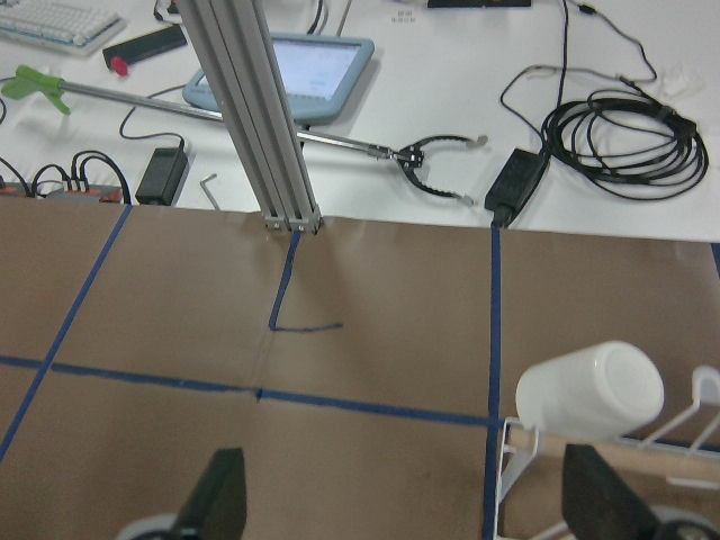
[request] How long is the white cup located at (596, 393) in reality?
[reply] 109 mm end to end.
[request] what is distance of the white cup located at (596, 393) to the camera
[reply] Maybe 353 mm.
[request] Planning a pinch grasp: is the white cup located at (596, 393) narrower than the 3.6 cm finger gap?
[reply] No
